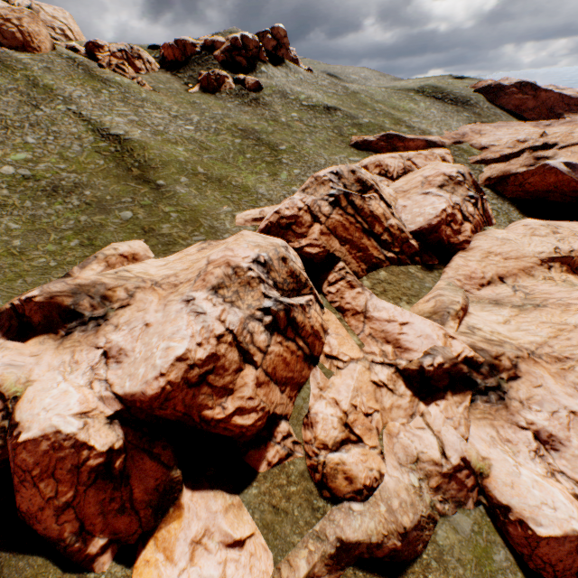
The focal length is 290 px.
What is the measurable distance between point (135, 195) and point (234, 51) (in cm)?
4933

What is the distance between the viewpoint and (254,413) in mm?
16438

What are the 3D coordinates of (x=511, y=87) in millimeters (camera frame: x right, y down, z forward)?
(54740, -49633, 71062)

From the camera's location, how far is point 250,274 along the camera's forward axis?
765 inches

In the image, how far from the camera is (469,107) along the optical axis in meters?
67.9

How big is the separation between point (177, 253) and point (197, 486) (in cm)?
1939

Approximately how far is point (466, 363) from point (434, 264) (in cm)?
1372

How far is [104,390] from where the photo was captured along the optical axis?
15.4 m

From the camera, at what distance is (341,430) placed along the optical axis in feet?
58.1

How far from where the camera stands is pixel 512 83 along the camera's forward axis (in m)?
71.0

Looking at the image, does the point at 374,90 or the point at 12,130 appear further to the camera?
the point at 374,90

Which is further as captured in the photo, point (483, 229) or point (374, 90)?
point (374, 90)

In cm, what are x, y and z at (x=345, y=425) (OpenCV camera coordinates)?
(349, 846, 1788)

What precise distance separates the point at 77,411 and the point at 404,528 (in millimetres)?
17597

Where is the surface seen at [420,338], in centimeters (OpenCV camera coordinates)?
(1011, 379, 2223)

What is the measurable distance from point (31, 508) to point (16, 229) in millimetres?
23492

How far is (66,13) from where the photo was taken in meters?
72.7

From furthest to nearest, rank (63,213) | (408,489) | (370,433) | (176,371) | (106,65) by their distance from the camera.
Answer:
(106,65) → (63,213) → (370,433) → (408,489) → (176,371)

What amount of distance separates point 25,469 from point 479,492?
23700 millimetres

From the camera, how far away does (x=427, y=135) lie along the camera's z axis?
186ft

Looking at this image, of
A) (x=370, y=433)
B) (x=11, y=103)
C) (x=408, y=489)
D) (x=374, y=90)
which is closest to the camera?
(x=408, y=489)

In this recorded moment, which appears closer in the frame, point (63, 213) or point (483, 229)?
point (63, 213)

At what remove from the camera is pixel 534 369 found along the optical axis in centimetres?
2053
